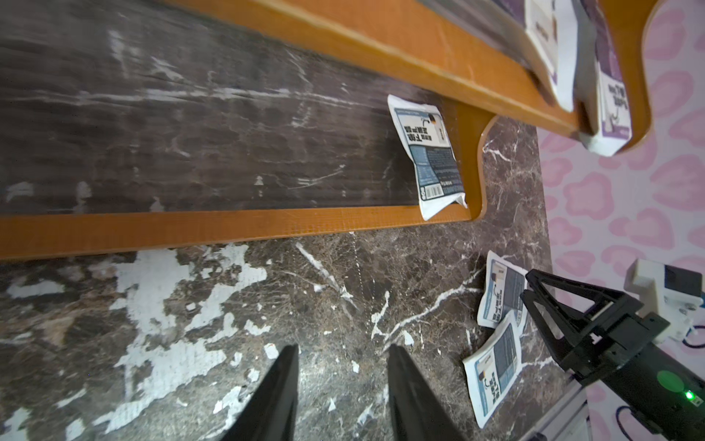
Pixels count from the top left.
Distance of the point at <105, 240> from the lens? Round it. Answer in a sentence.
Seen from the camera, the point at <105, 240> lies at a depth of 13 cm.
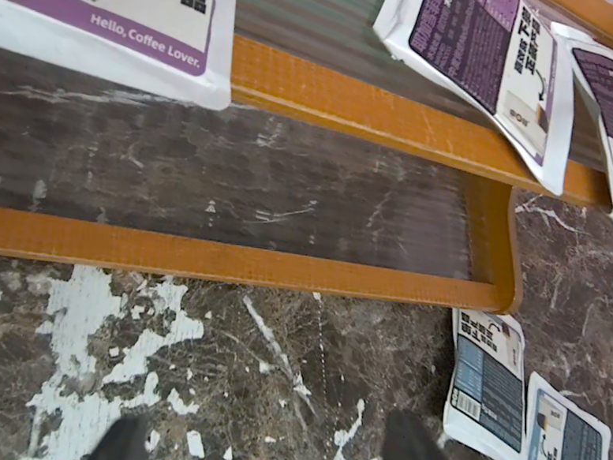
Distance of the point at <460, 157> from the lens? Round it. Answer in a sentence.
Seen from the camera, the point at <460, 157> lies at a depth of 24 cm.
